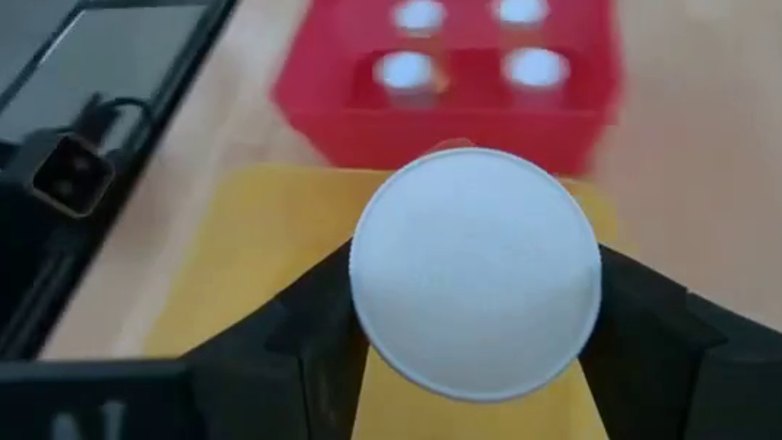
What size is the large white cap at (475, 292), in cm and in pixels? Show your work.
Physical size ≈ 4.5 cm
Edges: (475, 147), (475, 401)
Size in the image = 401 - 147 = 254 px
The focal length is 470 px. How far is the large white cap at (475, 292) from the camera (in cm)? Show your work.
Distance = focal length * physical size / size in the image = 470 * 4.5 / 254 = 8.3 cm
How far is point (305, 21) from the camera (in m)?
0.29
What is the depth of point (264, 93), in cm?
36.0
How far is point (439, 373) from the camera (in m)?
0.08
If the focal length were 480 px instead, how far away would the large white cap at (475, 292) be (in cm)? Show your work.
Distance = focal length * physical size / size in the image = 480 * 4.5 / 254 = 8.5 cm
